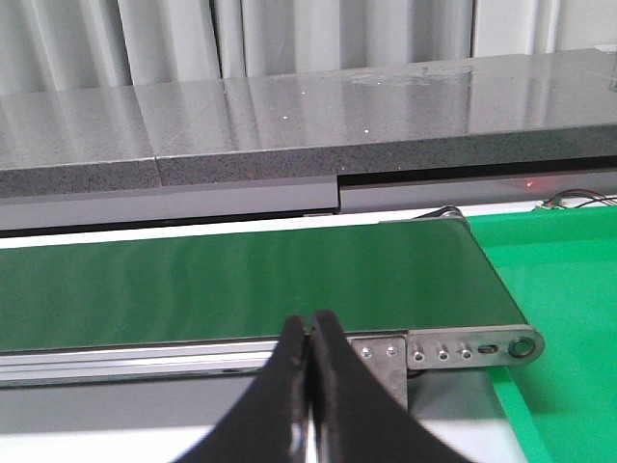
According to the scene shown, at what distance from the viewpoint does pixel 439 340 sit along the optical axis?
292mm

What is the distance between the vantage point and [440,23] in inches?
44.97

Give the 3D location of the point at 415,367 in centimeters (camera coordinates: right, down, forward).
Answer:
(6.9, 9.2, 29.9)

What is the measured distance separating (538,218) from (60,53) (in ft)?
3.810

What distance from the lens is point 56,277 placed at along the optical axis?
39.0 cm

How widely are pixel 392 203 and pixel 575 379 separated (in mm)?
322

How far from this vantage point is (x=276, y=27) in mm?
1162

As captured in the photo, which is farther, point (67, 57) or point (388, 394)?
point (67, 57)

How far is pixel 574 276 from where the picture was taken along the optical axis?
446mm

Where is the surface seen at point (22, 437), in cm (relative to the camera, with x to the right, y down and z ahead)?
(-19.9, 15.3, 33.6)

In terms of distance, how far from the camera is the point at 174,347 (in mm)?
303

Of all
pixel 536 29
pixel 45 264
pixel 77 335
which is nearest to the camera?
pixel 77 335

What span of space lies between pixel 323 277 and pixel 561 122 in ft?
1.331

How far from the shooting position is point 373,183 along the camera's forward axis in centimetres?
61.1

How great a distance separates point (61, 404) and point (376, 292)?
25.2cm

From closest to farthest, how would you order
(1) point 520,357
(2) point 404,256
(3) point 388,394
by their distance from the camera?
(3) point 388,394 → (1) point 520,357 → (2) point 404,256

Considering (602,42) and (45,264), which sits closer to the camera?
(45,264)

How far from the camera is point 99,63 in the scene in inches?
47.02

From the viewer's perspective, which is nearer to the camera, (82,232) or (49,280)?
(49,280)

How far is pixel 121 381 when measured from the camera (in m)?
0.370

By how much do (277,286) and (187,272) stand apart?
0.079 meters

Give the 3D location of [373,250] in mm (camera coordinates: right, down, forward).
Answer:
(56, 24, 387)

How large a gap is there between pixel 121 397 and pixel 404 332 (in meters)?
0.222
